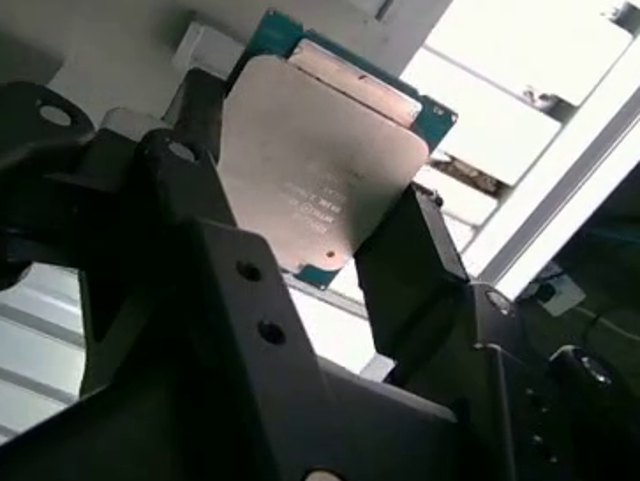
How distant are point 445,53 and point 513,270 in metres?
0.106

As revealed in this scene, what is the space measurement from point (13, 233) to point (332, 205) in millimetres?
72

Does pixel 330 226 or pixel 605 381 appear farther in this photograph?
pixel 330 226

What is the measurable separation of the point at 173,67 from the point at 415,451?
193mm

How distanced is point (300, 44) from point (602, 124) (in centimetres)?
18.2

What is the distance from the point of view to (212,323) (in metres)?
0.077

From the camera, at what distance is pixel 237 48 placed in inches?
9.17

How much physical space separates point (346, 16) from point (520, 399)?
0.172m

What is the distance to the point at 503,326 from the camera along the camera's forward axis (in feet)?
0.389

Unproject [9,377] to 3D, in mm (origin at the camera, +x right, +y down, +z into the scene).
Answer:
(-154, 68, 339)

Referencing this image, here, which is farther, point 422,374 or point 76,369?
point 76,369

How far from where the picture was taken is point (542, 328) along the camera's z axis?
55.88 inches

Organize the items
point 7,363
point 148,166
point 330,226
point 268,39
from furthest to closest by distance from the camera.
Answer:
point 7,363, point 330,226, point 268,39, point 148,166

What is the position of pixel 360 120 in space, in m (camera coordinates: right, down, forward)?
(0.008, -0.024, 0.140)

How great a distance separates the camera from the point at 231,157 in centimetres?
14.3

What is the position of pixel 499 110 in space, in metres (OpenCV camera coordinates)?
(0.068, -0.050, 0.270)

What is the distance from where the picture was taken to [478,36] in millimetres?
253

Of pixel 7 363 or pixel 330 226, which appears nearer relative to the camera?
pixel 330 226

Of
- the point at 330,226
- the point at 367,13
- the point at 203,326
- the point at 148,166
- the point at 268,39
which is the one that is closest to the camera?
the point at 203,326

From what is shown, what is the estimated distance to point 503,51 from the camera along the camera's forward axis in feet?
0.845

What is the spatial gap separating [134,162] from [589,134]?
218mm

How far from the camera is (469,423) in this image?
0.096 meters

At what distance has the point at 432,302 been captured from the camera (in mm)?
133
